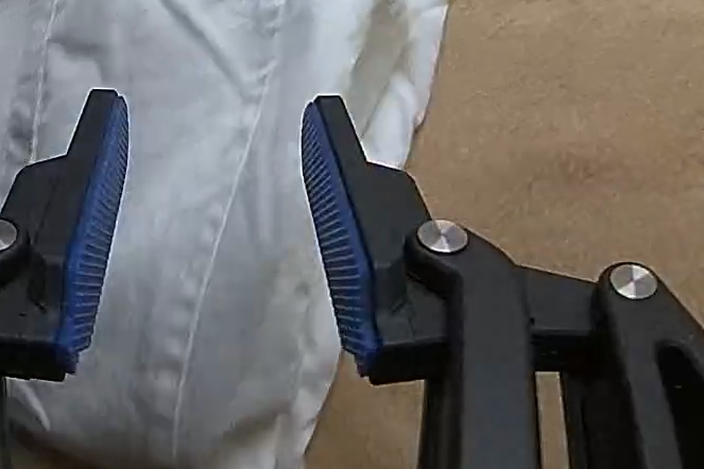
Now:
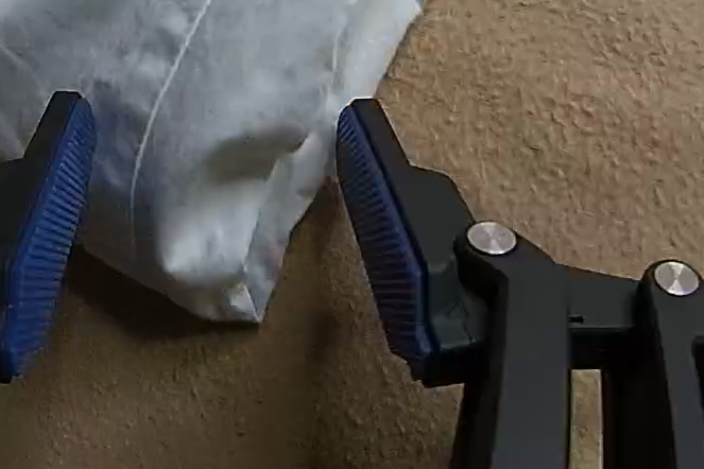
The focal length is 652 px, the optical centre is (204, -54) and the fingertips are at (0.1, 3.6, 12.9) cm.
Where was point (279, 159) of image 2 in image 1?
[278, 419]
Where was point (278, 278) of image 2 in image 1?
out of view
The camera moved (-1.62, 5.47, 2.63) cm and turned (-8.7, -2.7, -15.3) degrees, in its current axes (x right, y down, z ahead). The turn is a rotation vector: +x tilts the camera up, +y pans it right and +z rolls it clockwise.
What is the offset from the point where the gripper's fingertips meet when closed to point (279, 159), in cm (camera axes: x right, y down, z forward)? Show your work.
In image 1: (278, 419)
Lens distortion: too large to triangulate
Depth: about 11.4 cm
Right of the camera: about 1.4 cm
Down from the camera: about 3.9 cm
Offset = (right, down, depth) - fingertips = (1.4, 3.9, 11.4) - (0.1, 3.6, 12.9) = (1.3, 0.3, -1.5) cm
Would the fingertips close on that exact spot? yes
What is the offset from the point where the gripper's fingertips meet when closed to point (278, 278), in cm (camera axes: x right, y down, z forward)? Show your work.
In image 1: out of view, so can't triangulate
Depth: about 11.6 cm
Right of the camera: about 1.5 cm
Down from the camera: about 6.6 cm
Offset = (right, down, depth) - fingertips = (1.5, 6.6, 11.6) - (0.1, 3.6, 12.9) = (1.4, 3.0, -1.3) cm
Would the fingertips close on that exact spot? no
